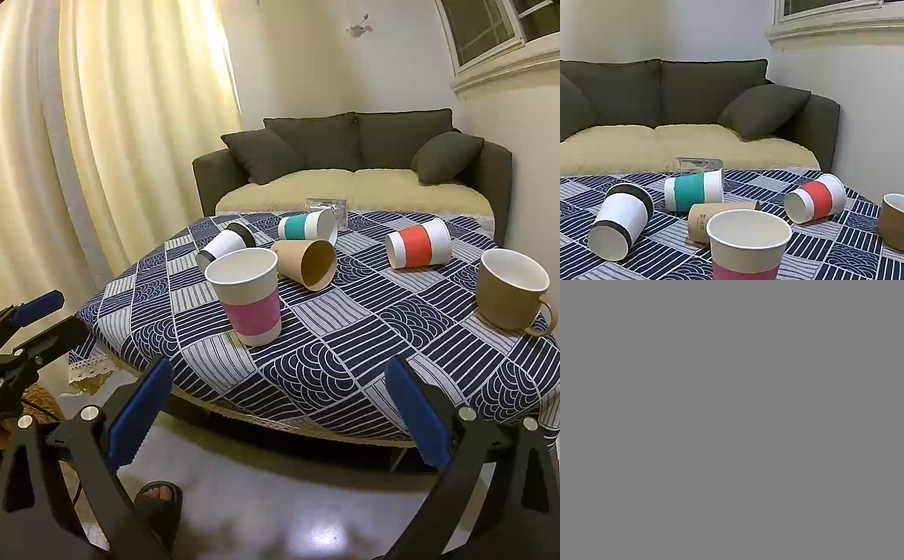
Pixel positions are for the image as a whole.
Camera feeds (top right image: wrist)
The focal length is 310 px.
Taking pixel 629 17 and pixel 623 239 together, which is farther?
pixel 629 17

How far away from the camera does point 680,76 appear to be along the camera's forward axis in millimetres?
1490

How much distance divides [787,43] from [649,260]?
145.9 centimetres

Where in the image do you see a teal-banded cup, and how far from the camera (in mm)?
(694, 190), 465 mm

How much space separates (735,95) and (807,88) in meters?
0.350

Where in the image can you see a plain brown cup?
(706, 220)

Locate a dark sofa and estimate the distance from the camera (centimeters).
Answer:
(658,105), 148.0 centimeters

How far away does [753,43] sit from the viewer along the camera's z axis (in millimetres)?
1731

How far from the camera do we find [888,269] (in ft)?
1.165

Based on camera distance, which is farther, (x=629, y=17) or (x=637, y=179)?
(x=629, y=17)

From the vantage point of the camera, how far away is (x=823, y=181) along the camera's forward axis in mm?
504

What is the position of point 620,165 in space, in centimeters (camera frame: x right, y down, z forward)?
(-35.7, 7.3, 94.7)

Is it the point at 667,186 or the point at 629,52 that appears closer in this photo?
the point at 667,186

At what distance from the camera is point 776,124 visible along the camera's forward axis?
1231 mm

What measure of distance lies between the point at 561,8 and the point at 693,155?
117.3cm

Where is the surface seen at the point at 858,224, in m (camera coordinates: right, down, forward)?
(0.227, 0.139, 0.501)

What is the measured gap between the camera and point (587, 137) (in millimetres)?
1074

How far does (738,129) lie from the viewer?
121.7 cm

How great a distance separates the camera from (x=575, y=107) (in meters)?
1.158

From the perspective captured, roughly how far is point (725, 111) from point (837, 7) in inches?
27.33

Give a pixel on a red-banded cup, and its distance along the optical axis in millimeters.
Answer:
[815, 198], 474 millimeters
